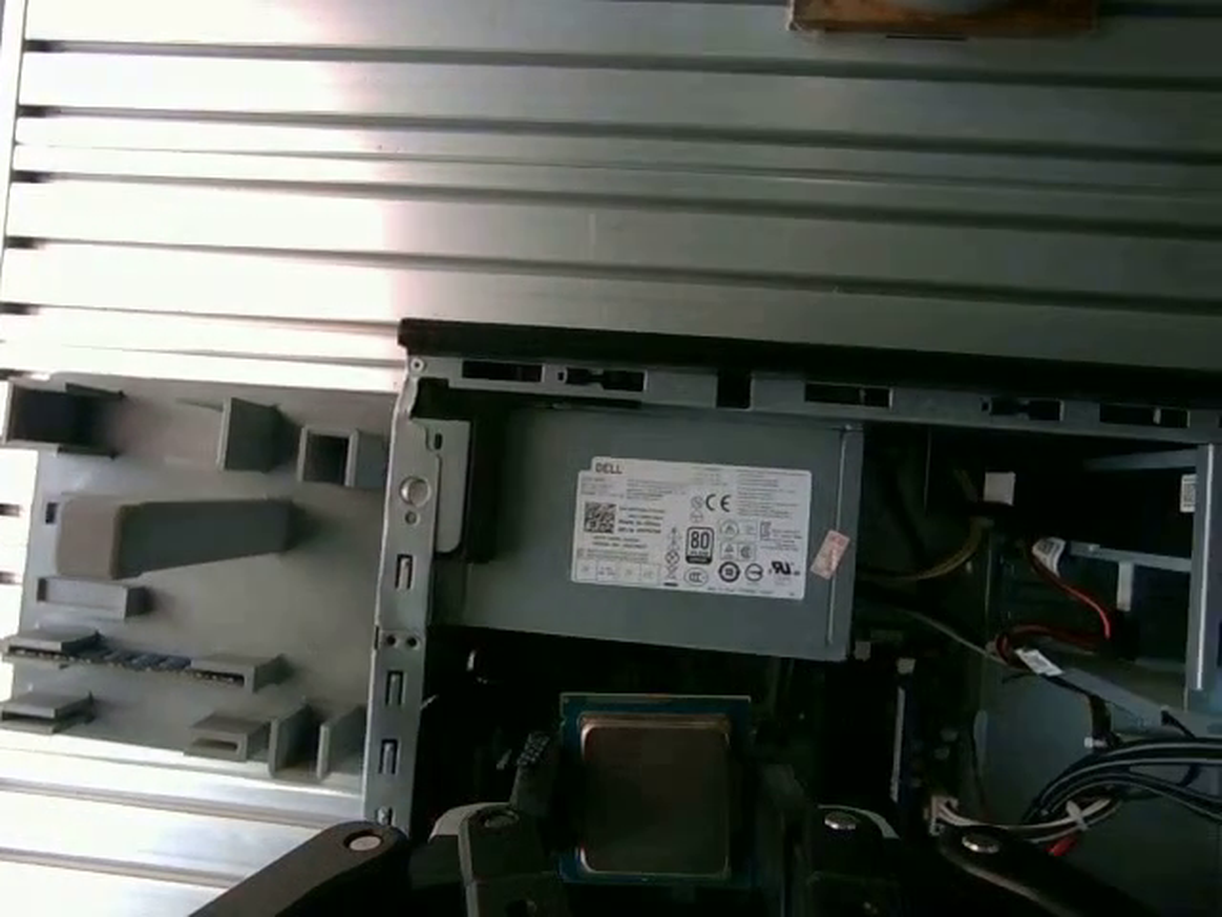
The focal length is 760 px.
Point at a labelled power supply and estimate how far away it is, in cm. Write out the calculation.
Pixel: (652, 524)
Edge pixels: (467, 502), (853, 539)
Apparent size = sqrt((853 - 467)**2 + (539 - 502)**2) = 388 px
Physical size ~ 12.8 cm
Depth = focal length * physical size / apparent size = 760 * 12.8 / 388 = 25.1 cm
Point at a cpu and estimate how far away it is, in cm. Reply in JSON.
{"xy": [655, 793], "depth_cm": 14.9}
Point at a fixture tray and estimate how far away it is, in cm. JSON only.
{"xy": [172, 553], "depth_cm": 31.9}
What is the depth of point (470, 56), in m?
0.428
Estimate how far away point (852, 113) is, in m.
0.409
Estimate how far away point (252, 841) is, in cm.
42.1
